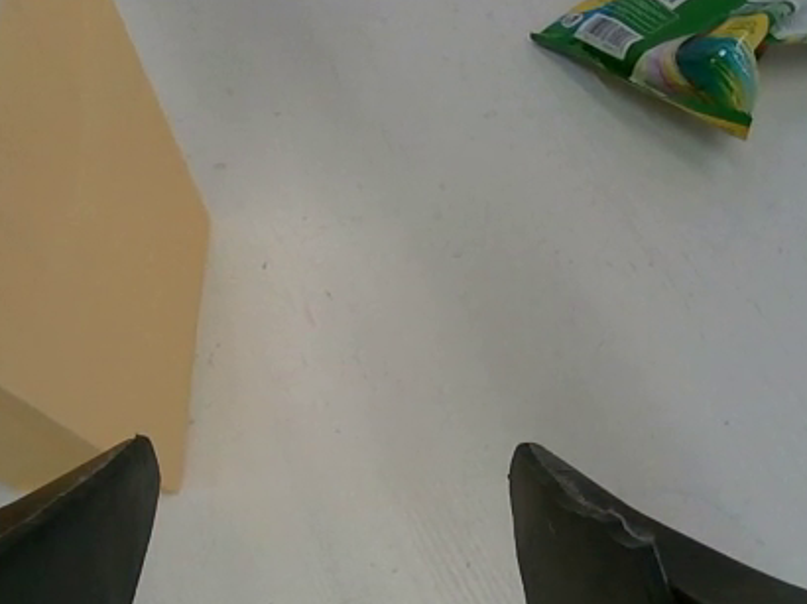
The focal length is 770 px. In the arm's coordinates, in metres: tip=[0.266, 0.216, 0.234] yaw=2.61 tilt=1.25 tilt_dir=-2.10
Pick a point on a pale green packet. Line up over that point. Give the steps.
Pale green packet: at (685, 24)
Spot straight below the gripper: (356, 581)
Offset right in the picture ≈ 0.171 m
Offset up in the picture ≈ 0.278 m
Picture right, in the arm's axes = (cos(yaw), sin(yaw)) = (cos(2.61), sin(2.61)) = (-0.862, 0.507)
Picture up, in the arm's axes = (-sin(yaw), cos(yaw)) = (-0.507, -0.862)
Move = offset right × picture right + offset up × picture up = 0.171 × (-0.862, 0.507) + 0.278 × (-0.507, -0.862) = (-0.288, -0.153) m
Target = tip + move = (0.266, 0.216) + (-0.288, -0.153) = (-0.022, 0.063) m
Distance to move = √((-0.288)² + (-0.153)²) = 0.326 m
Lined up to begin with (within 0.02 m)? 0.326 ≥ 0.02, so no
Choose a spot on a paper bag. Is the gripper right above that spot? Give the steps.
Paper bag: at (2, 325)
Spot straight below the gripper: (356, 581)
Offset right in the picture ≈ -0.092 m
Offset up in the picture ≈ 0.048 m
Picture right, in the arm's axes = (cos(yaw), sin(yaw)) = (cos(2.61), sin(2.61)) = (-0.862, 0.507)
Picture up, in the arm's axes = (-sin(yaw), cos(yaw)) = (-0.507, -0.862)
Move = offset right × picture right + offset up × picture up = -0.092 × (-0.862, 0.507) + 0.048 × (-0.507, -0.862) = (0.055, -0.088) m
Target = tip + move = (0.266, 0.216) + (0.055, -0.088) = (0.321, 0.128) m
Distance to move = √(0.055² + (-0.088)²) = 0.104 m
Lined up (within 0.02 m)? 0.104 ≥ 0.02, so no
